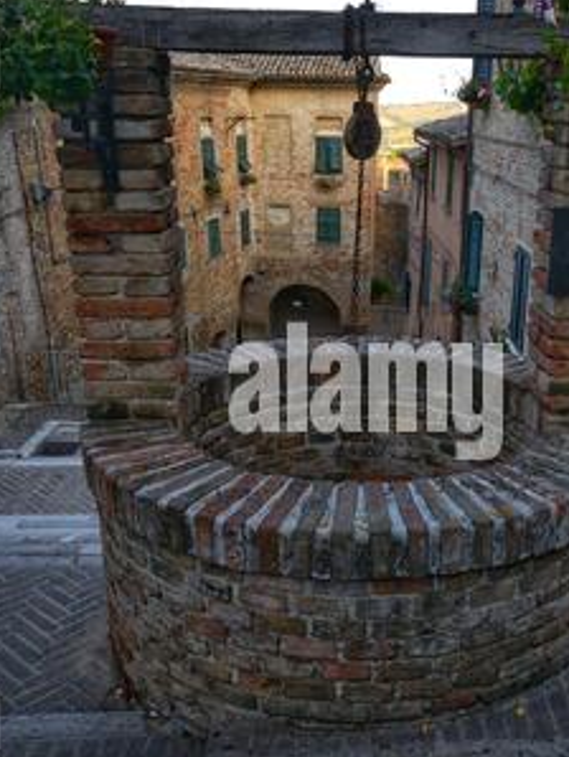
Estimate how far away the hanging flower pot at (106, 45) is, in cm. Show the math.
Edges: (105, 27), (108, 68)
Physical size ≈ 19.0 cm
Apparent size = √((108 − 105)² + (68 − 27)²) = 41 px
Focal length ≈ 740 px
Depth = focal length × physical size / apparent size = 740 × 19.0 / 41 = 342.9 cm
